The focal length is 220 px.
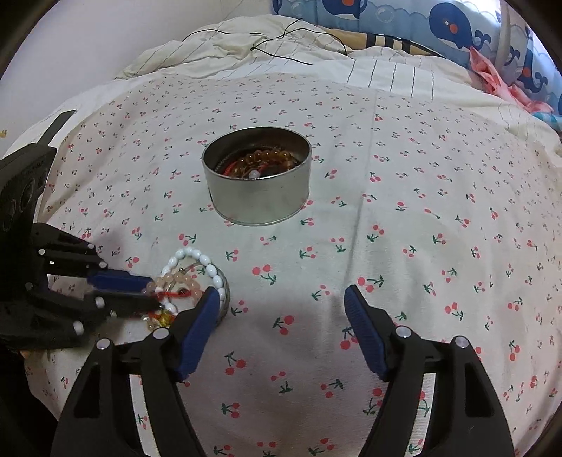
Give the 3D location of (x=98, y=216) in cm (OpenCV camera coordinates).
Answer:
(-25.0, -2.7, 21.6)

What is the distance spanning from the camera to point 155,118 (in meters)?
0.38

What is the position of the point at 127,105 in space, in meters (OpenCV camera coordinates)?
(-0.358, -0.302, 0.337)

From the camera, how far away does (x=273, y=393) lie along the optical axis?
102mm

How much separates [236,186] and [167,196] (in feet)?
0.35

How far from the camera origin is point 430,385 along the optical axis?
0.274 feet

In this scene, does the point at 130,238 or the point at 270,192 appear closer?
the point at 270,192

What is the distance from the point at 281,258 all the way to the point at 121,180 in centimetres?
28.6

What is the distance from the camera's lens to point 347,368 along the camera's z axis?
0.11 m

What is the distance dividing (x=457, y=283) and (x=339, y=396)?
121 millimetres

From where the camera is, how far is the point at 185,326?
79mm

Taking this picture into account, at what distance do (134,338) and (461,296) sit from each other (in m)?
0.26

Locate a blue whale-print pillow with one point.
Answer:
[456,31]

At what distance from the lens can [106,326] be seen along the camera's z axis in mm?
128

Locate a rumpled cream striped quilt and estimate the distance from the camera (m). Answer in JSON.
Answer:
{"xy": [245, 59], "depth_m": 0.570}

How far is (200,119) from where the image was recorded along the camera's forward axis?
30.6cm

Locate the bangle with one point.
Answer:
(226, 295)

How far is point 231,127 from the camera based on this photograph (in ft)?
0.96

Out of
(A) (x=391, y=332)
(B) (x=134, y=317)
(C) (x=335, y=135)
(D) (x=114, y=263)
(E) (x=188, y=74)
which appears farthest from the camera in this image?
(E) (x=188, y=74)

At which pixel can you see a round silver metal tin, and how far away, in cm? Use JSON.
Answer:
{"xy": [258, 196], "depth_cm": 16.2}

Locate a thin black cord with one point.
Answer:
[275,38]

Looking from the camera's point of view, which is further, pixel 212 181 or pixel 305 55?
pixel 305 55
